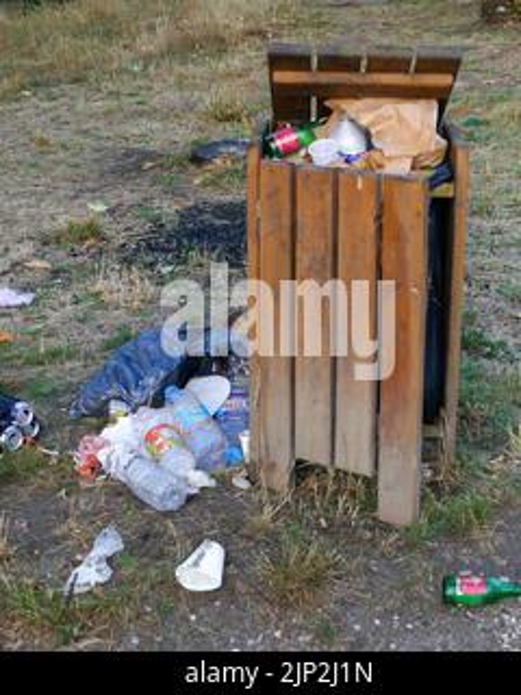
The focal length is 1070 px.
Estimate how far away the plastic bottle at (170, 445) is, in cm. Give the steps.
Endpoints: (145, 411), (196, 489)
Physical span ≈ 26.8 cm
Apparent span = sqrt((196 - 145)^2 + (489 - 411)^2) = 93 px
Distance from the camera = focal length * physical span / apparent span = 1070 * 26.8 / 93 = 308.3 cm
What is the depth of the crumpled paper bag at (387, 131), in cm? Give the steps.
Endpoints: (330, 135), (442, 135)
Physical span ≈ 28.6 cm
Apparent span = 442 - 330 = 112 px
Distance from the camera = focal length * physical span / apparent span = 1070 * 28.6 / 112 = 273.2 cm
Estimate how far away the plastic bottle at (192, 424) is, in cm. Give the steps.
Endpoints: (174, 387), (219, 471)
Physical span ≈ 28.5 cm
Apparent span = sqrt((219 - 174)^2 + (471 - 387)^2) = 95 px
Distance from the camera = focal length * physical span / apparent span = 1070 * 28.5 / 95 = 321.0 cm
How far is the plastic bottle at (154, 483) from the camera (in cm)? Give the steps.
Endpoints: (125, 465), (183, 506)
Physical span ≈ 19.8 cm
Apparent span = sqrt((183 - 125)^2 + (506 - 465)^2) = 71 px
Distance from the camera = focal length * physical span / apparent span = 1070 * 19.8 / 71 = 298.4 cm
